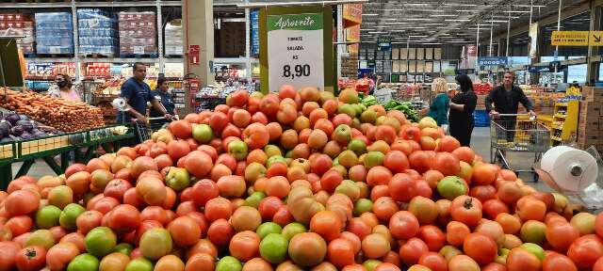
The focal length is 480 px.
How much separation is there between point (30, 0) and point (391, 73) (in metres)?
27.6

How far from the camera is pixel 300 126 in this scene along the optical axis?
240 cm

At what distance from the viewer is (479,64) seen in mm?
24234

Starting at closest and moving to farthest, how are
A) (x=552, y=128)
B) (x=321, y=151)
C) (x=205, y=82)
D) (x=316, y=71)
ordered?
(x=321, y=151) → (x=316, y=71) → (x=205, y=82) → (x=552, y=128)

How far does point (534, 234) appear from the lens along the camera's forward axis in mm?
1723

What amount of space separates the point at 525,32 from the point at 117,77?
28.6 m

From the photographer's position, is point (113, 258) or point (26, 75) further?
point (26, 75)

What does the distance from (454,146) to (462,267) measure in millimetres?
829

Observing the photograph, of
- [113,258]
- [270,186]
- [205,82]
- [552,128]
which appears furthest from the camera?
[552,128]

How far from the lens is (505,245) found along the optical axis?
67.4 inches

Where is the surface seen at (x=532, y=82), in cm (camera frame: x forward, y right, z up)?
(2992, 1447, 333)

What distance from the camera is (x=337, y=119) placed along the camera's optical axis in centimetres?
241

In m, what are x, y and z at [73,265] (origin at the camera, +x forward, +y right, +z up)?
(1.53, -0.73, -0.42)

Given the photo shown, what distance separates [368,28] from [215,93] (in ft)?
90.1

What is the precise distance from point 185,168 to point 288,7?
56.9 inches

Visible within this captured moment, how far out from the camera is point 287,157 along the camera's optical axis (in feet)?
7.62

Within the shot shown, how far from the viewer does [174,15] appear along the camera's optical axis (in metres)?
9.39

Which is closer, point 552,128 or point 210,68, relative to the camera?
point 210,68

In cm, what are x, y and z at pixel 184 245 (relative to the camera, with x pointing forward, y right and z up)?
(164, -40, -38)

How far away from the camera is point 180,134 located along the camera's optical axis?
232cm

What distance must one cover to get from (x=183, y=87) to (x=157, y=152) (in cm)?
681

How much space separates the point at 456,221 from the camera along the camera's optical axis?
1699 mm

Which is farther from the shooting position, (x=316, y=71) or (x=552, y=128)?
(x=552, y=128)
